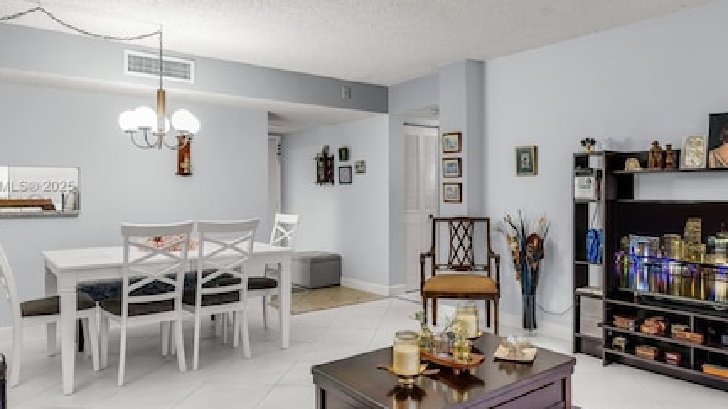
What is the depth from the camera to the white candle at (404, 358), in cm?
202.7
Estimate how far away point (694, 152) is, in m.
3.40
